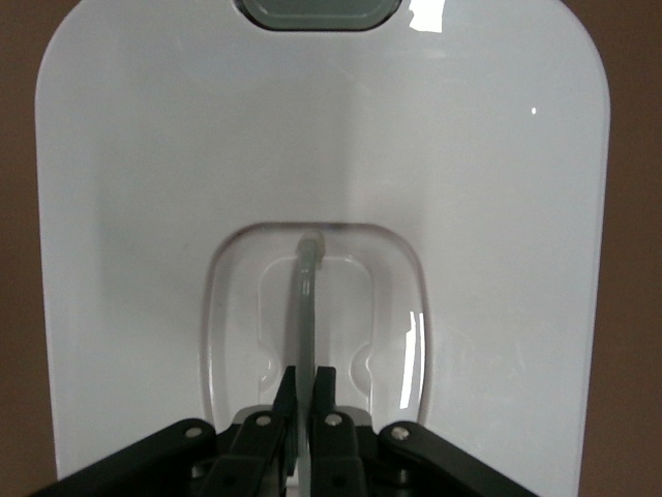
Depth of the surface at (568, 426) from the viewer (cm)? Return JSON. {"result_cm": 17.6}
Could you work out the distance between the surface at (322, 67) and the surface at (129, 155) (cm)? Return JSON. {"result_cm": 8.4}
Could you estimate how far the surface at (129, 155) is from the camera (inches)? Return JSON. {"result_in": 6.3}
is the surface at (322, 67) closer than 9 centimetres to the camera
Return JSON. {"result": false}
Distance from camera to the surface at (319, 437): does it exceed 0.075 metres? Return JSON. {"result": true}
